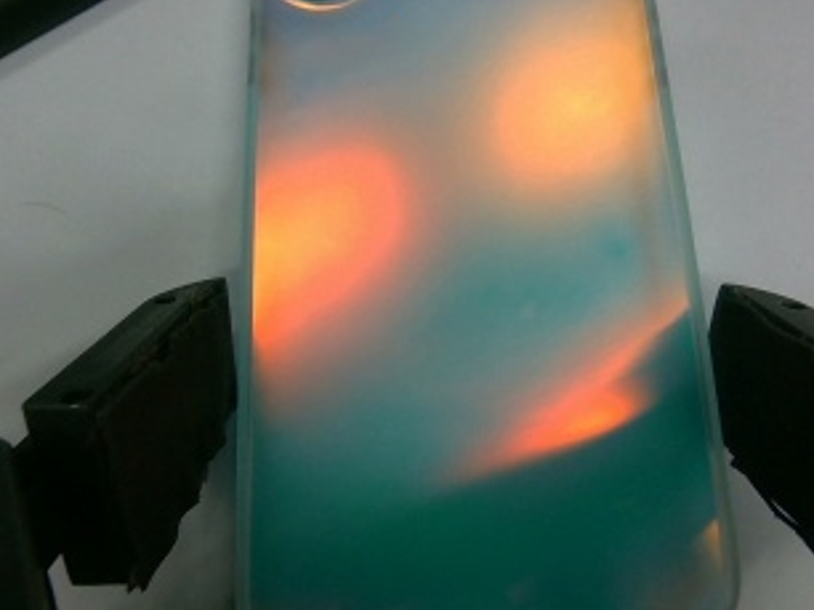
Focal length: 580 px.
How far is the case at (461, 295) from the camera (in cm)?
8.6
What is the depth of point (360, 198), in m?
0.086
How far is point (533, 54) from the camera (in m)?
0.093
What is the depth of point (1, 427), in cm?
9.3
